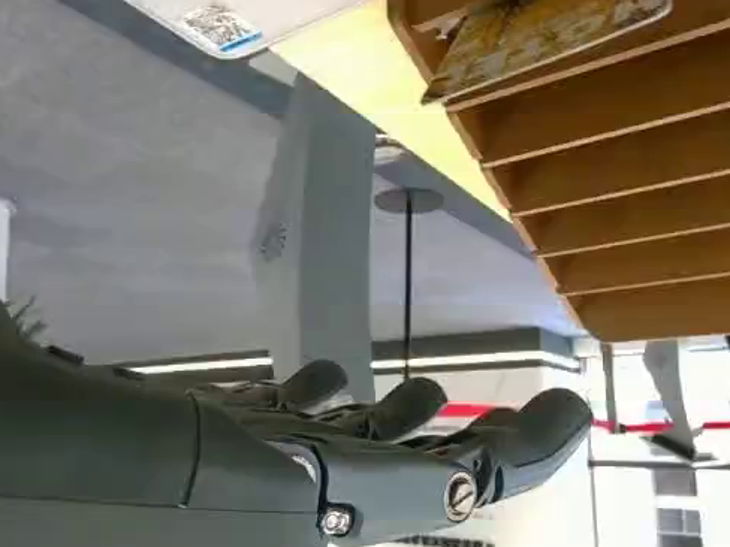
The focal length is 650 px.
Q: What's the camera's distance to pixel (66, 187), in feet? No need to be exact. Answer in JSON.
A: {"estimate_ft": 9}
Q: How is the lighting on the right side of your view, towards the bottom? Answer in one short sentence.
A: It is very bright there, with the background looking washed out.
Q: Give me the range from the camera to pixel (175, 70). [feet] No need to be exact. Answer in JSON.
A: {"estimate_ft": 6}
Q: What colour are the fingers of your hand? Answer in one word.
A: Black
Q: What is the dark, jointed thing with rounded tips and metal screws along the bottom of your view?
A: It is a robotic hand with its fingers stretched out.
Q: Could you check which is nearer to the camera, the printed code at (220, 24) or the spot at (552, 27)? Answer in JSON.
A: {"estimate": "spot at (552, 27)"}
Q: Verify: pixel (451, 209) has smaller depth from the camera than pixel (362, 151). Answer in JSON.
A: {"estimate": false}
